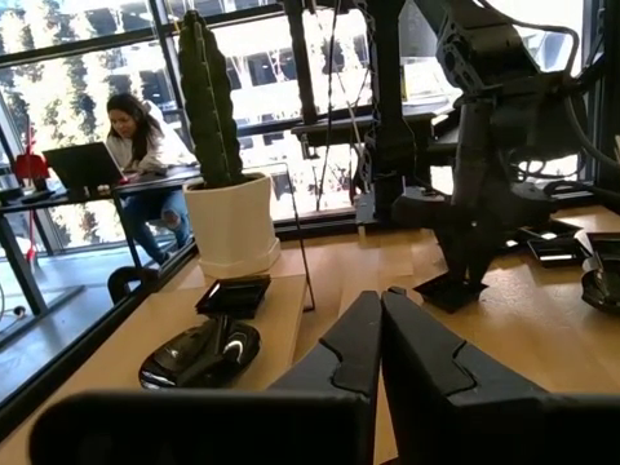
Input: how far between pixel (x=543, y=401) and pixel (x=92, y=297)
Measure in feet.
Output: 10.6 ft.
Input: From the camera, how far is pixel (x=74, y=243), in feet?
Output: 11.9 ft.
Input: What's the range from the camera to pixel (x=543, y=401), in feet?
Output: 0.1 ft.
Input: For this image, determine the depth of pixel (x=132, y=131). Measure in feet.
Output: 8.3 ft.
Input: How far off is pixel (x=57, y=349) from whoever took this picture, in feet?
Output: 7.5 ft.
